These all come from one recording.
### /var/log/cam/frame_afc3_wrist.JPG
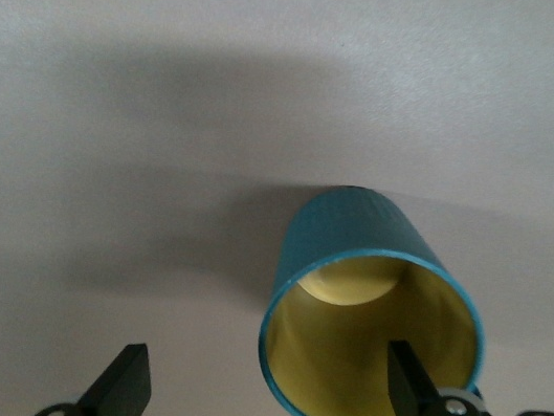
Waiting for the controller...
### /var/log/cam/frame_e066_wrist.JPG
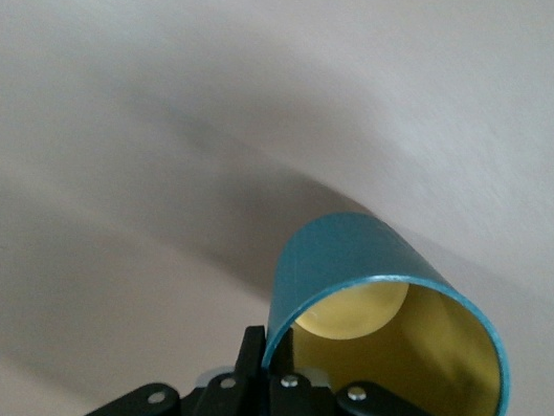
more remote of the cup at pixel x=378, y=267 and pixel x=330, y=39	pixel x=330, y=39
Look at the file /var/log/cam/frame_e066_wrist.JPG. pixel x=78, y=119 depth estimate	24 cm
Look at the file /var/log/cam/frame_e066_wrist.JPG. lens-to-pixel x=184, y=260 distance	25 cm
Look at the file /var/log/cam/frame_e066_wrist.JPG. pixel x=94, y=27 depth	23 cm
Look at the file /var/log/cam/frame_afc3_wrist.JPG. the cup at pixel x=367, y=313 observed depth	23 cm
